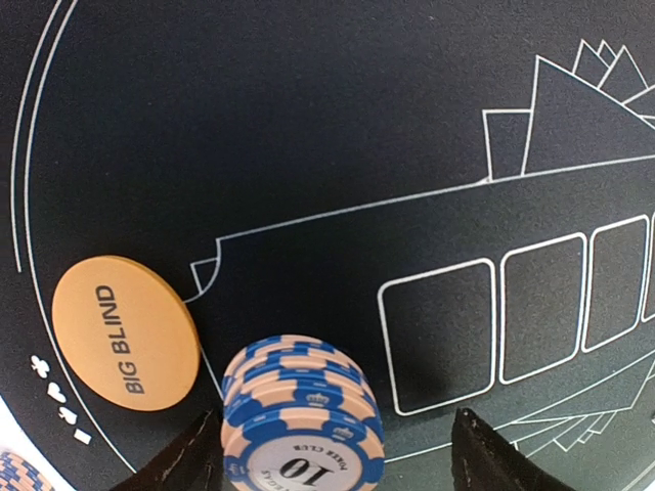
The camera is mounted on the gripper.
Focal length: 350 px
The spot at pixel (544, 206) lies at roughly 8.4 cm from the camera.
From the spot at pixel (305, 165) to the spot at pixel (617, 405) it is 16.8 cm.
The vector from the spot at pixel (544, 206) to the spot at pixel (323, 157) has a length of 6.2 cm.
The spot at pixel (617, 405) lies at roughly 11.1 cm from the camera.
The spot at pixel (219, 75) has a depth from the camera of 7.0 cm.
